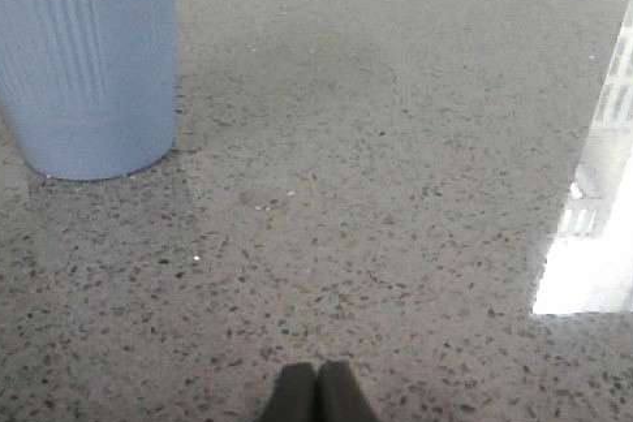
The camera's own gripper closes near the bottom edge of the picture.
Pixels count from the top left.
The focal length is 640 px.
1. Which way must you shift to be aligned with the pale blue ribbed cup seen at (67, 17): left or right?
To bring the tool in line with the pale blue ribbed cup seen at (67, 17), nudge it left.
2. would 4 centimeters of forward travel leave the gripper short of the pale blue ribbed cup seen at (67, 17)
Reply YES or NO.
YES
